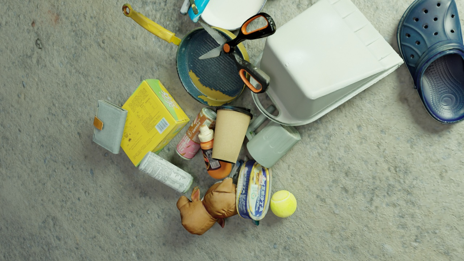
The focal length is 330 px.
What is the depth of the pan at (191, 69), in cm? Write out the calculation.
Edges: (128, 4), (212, 106)
Real size parallel to the image plane ≈ 32.5 cm
Apparent size = √((212 − 128)² + (106 − 4)²) = 132 px
Distance from the camera = focal length × real size ÷ apparent size = 330 × 32.5 ÷ 132 = 81.2 cm
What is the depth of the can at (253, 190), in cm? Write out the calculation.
Edges: (254, 160), (249, 219)
Real size parallel to the image plane ≈ 14.5 cm
Apparent size = √((254 − 249)² + (219 − 160)²) = 59 px
Distance from the camera = focal length × real size ÷ apparent size = 330 × 14.5 ÷ 59 = 81.1 cm
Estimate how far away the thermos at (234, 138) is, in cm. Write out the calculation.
Edges: (235, 106), (229, 162)
Real size parallel to the image plane ≈ 13.7 cm
Apparent size = √((235 − 229)² + (162 − 106)²) = 56 px
Distance from the camera = focal length × real size ÷ apparent size = 330 × 13.7 ÷ 56 = 80.7 cm
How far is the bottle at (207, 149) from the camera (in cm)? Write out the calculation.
Edges: (200, 127), (227, 176)
Real size parallel to the image plane ≈ 14.5 cm
Apparent size = √((227 − 200)² + (176 − 127)²) = 56 px
Distance from the camera = focal length × real size ÷ apparent size = 330 × 14.5 ÷ 56 = 85.4 cm
